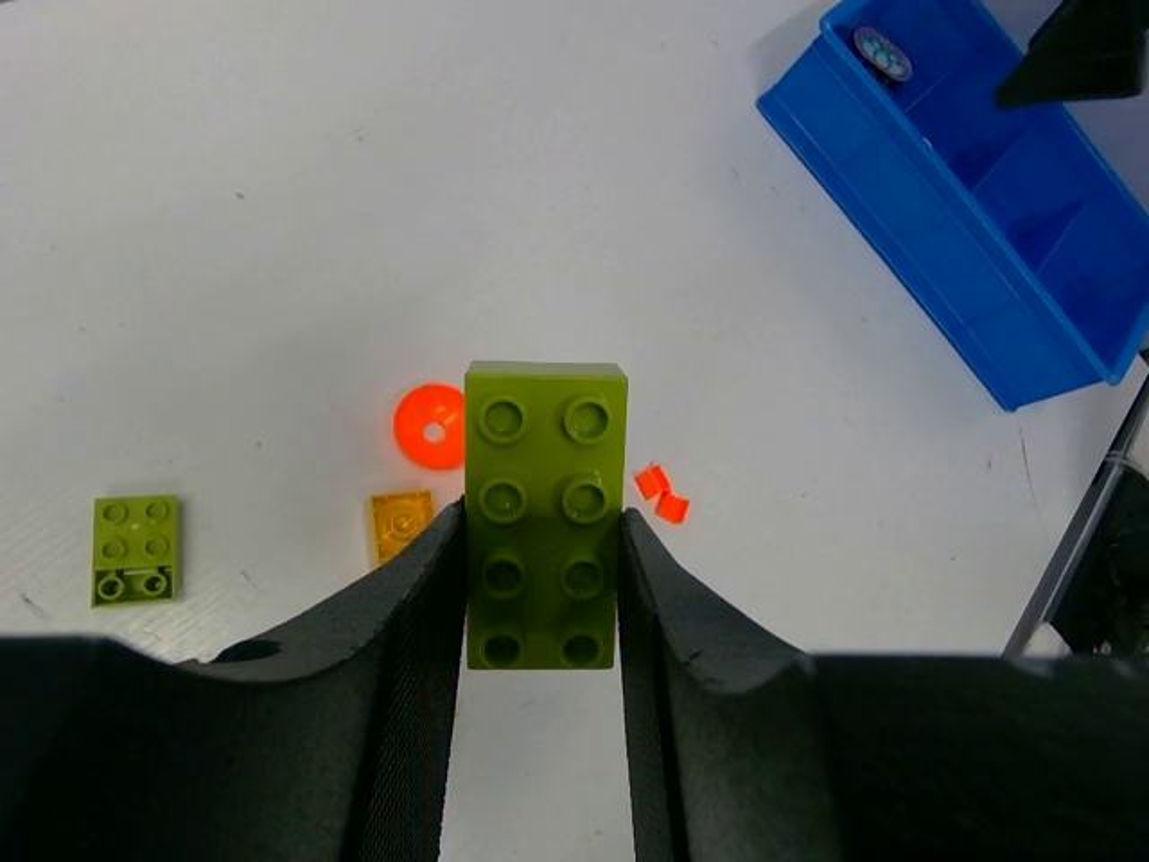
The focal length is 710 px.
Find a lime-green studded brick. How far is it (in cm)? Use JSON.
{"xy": [544, 422], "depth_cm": 13.5}
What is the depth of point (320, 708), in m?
0.06
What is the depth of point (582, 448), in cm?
13.6
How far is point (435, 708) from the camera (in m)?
0.11
